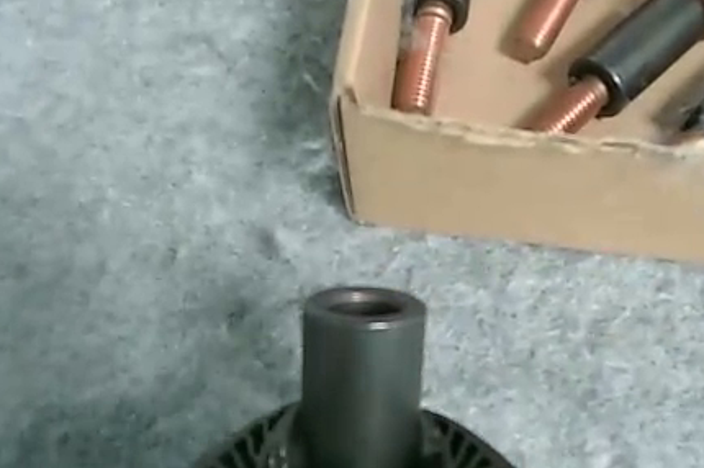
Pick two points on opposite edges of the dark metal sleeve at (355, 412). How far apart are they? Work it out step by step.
Actual span ≈ 1.9 cm
Edges: (299, 410), (420, 415)
Span in pixels = √((420 − 299)² + (415 − 410)²) = 121 px
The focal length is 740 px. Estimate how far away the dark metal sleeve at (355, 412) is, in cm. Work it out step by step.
Depth = focal length × actual span / span in pixels = 740 × 1.9 / 121 = 11.6 cm
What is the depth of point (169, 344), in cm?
16.8
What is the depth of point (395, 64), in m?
0.190
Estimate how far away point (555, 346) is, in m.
0.168
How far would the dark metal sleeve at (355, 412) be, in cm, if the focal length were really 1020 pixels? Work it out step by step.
Depth = focal length × actual span / span in pixels = 1020 × 1.9 / 121 = 16.0 cm
